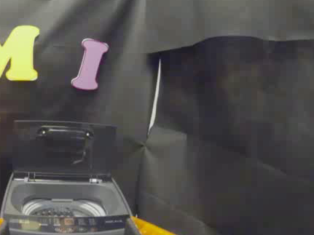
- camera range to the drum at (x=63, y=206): 72.7 centimeters
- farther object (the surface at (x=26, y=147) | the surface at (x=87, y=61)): the surface at (x=87, y=61)
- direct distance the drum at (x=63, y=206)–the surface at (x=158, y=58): 95.7 centimeters
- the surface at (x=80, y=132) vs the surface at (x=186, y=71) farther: the surface at (x=186, y=71)
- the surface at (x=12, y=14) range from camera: 87.9 centimeters
